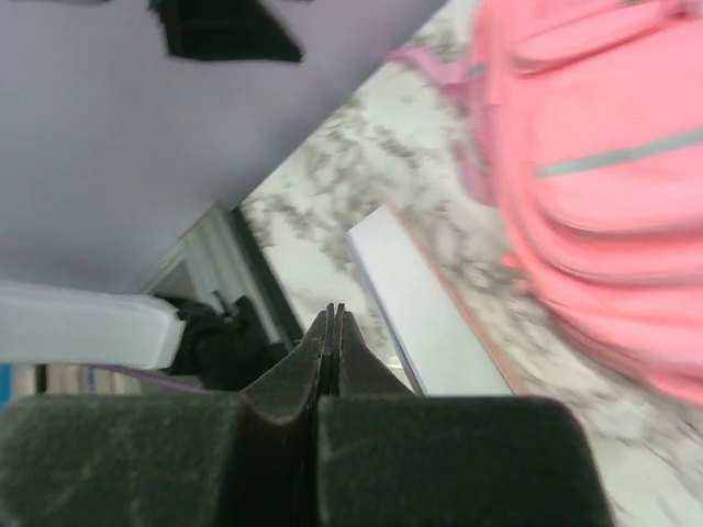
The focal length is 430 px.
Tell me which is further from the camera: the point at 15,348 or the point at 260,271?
the point at 260,271

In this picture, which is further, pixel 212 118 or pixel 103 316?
pixel 212 118

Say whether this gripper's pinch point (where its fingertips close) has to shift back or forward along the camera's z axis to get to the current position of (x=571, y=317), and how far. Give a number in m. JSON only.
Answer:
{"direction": "forward", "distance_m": 0.152}

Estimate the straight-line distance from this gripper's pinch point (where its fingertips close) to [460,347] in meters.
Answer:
0.13

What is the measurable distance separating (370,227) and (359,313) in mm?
181

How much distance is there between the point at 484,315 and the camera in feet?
1.35

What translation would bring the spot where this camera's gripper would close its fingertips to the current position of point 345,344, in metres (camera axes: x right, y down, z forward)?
(0.004, 0.000, -0.039)

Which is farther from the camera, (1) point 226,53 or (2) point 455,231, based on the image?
(2) point 455,231

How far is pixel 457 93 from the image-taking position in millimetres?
485

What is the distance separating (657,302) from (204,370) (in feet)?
1.27

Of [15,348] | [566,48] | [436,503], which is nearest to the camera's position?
[436,503]

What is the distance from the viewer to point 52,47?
0.46m

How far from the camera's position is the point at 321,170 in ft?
1.95

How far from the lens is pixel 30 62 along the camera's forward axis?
1.498 feet

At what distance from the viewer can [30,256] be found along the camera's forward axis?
60.6 centimetres

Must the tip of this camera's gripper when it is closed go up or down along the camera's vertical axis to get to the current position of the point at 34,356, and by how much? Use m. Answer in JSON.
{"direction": "down", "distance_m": 0.047}

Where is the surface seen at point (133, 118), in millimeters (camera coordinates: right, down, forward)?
(-281, -188, 544)

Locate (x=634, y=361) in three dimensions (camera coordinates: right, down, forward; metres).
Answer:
(0.187, 0.064, 0.285)

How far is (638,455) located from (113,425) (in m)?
0.39

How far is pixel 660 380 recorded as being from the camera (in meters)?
0.28

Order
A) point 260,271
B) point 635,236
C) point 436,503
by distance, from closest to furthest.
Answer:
1. point 436,503
2. point 635,236
3. point 260,271

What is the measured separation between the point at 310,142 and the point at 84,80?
0.28 metres

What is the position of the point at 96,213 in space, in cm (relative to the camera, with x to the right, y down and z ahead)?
(-36.8, -7.4, 60.9)

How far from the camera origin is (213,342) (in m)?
0.43

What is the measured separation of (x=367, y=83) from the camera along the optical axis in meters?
0.61

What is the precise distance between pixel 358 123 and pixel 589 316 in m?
0.41

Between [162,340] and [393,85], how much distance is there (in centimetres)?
43.3
